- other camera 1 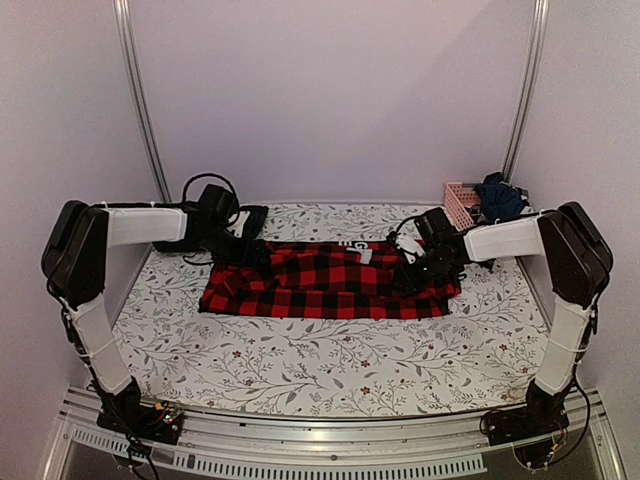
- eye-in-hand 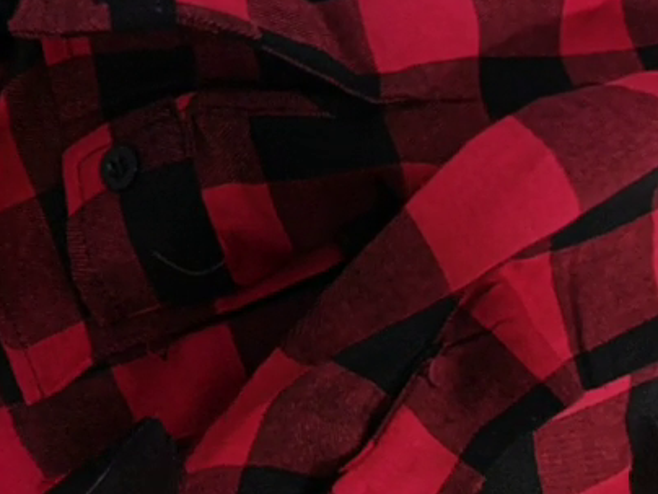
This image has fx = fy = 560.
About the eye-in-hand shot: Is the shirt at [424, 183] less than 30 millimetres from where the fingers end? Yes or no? no
